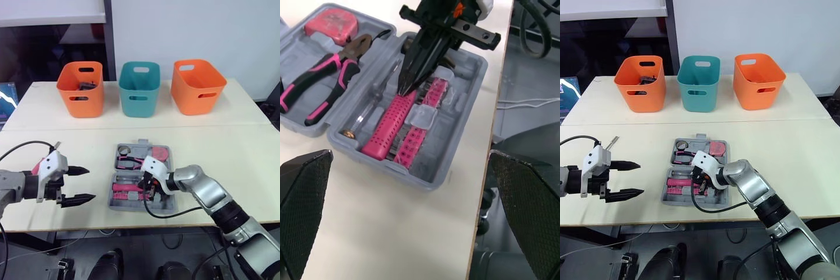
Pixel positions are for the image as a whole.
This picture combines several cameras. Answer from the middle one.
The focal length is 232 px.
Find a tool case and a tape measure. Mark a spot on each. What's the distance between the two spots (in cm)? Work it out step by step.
Tool case: pixel (462, 93), depth ≈ 27.2 cm
Tape measure: pixel (331, 26), depth ≈ 30.5 cm
Offset across the image ≈ 18.9 cm
Depth offset = 30.5 - 27.2 = 3.3 cm
Straight-line distance = √(offset across the image² + depth offset²) = √(18.9² + 3.3²) = 19.2 cm
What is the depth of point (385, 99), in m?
0.263
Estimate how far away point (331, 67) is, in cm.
27.3
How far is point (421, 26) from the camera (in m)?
0.219
